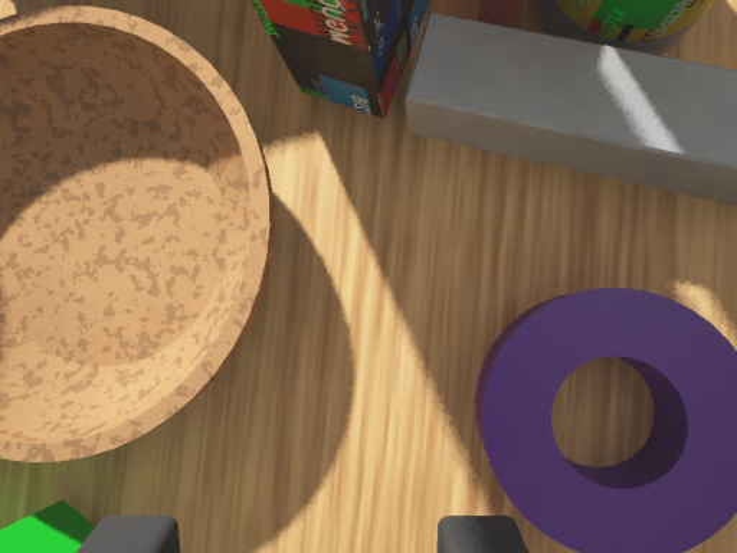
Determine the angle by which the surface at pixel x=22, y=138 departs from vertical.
About 53°.
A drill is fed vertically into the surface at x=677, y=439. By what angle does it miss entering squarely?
About 90°.
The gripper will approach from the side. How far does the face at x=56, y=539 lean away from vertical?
About 0°.
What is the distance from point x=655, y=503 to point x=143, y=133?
About 17.5cm.
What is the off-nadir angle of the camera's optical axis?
About 8°.
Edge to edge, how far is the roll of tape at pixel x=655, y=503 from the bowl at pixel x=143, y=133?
About 6.1cm.
